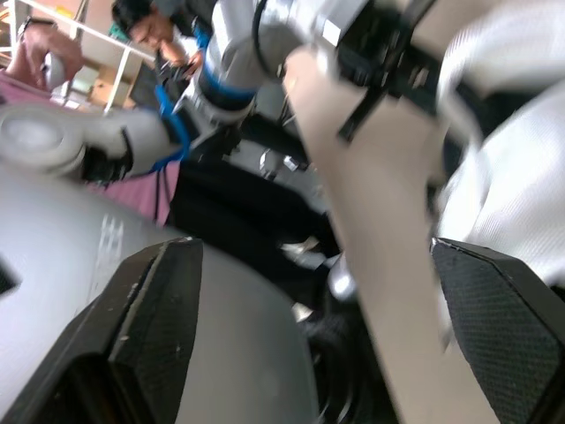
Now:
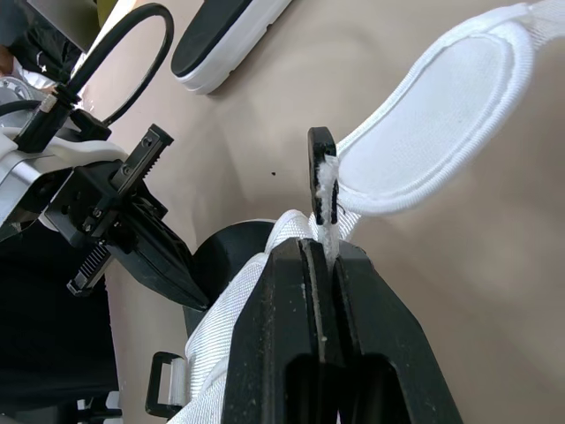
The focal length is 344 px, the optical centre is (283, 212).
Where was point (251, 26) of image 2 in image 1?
out of view
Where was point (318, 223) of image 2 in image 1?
moved
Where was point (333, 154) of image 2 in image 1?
moved
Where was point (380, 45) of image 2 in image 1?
out of view
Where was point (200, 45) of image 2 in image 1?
out of view
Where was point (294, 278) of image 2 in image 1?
on the gripper
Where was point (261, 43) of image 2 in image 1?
out of view
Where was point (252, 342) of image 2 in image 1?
on the gripper
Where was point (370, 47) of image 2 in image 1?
out of view
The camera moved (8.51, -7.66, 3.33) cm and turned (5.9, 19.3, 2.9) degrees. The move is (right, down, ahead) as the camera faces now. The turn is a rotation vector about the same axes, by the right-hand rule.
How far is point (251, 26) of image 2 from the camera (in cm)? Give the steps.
Same point in image 1: out of view, so can't triangulate
Estimated depth ≈ 24.9 cm
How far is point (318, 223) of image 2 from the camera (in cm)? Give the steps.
Same point in image 1: it moved, so can't triangulate
Estimated depth ≈ 8.0 cm
